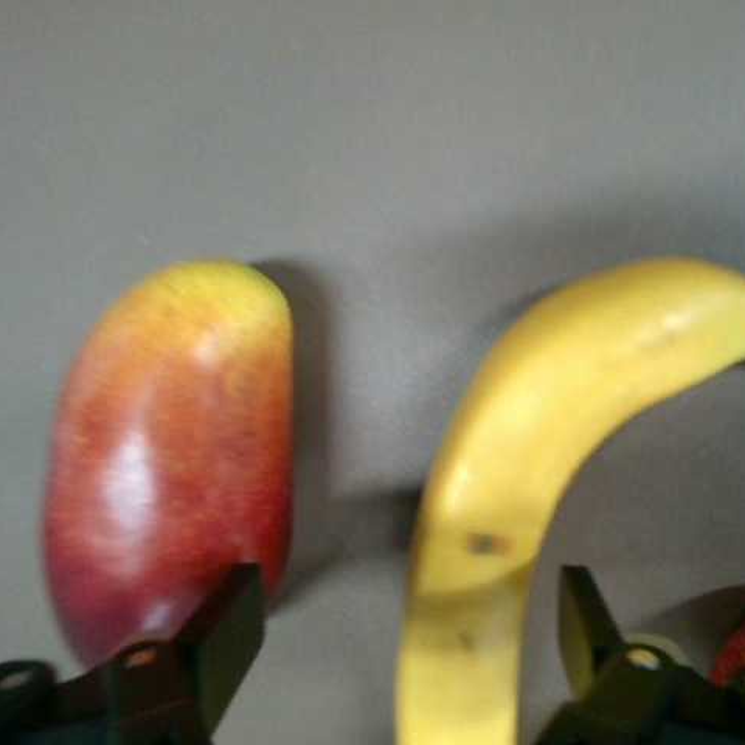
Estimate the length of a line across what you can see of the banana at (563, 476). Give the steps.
Physical span ≈ 13.6 cm
Endpoints: (397, 663), (743, 275)
Apparent span = √((743 − 397)² + (663 − 275)²) = 520 px
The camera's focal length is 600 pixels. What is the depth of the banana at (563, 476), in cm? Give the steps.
Distance from the camera = focal length × physical span ÷ apparent span = 600 × 13.6 ÷ 520 = 15.7 cm
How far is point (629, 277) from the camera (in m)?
0.15
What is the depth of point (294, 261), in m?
0.19
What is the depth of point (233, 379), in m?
0.15
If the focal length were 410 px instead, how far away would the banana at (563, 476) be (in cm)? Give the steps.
Distance from the camera = focal length × physical span ÷ apparent span = 410 × 13.6 ÷ 520 = 10.7 cm
